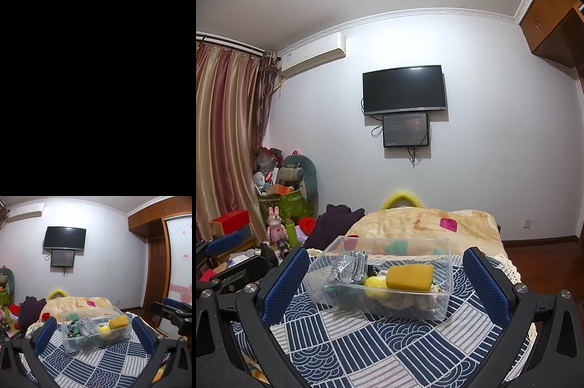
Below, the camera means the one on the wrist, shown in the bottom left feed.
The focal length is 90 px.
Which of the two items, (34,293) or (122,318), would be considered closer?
(122,318)

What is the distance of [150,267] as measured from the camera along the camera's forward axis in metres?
2.04

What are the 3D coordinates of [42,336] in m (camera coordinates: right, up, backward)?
(-0.054, -0.044, -0.072)

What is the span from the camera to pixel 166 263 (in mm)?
1547

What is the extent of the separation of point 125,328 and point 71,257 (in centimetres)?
143.2

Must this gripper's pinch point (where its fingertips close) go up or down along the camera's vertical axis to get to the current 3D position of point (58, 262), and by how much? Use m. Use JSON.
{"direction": "up", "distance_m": 0.524}

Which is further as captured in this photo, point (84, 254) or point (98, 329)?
point (84, 254)

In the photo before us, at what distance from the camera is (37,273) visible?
132.0cm

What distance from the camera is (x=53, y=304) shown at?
0.77m

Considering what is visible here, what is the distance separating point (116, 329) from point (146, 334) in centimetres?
21.0

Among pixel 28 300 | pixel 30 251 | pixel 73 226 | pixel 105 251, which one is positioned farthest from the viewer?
pixel 105 251

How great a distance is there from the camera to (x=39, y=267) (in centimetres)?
131.0

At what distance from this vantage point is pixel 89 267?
165.0cm

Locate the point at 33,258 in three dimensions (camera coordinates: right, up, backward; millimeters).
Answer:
(-1087, 582, -1230)

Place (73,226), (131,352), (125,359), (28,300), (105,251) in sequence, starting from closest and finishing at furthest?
(125,359) → (131,352) → (28,300) → (73,226) → (105,251)

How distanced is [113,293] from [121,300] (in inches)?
12.39

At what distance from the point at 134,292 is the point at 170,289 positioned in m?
1.15

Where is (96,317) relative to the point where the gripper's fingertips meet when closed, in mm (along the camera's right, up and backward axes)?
(7, -86, -292)

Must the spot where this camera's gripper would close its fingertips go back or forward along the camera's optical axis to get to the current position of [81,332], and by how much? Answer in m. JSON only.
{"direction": "forward", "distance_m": 0.116}

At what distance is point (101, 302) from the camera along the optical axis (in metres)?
0.98

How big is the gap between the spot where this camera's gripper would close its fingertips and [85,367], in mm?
192

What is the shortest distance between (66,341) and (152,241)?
9.028 ft

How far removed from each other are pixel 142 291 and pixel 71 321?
2.39m

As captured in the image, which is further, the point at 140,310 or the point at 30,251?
the point at 140,310

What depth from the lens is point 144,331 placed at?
0.08 meters

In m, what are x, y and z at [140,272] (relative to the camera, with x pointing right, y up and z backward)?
(1.163, 0.507, -2.145)

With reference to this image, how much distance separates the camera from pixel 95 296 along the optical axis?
1.82m
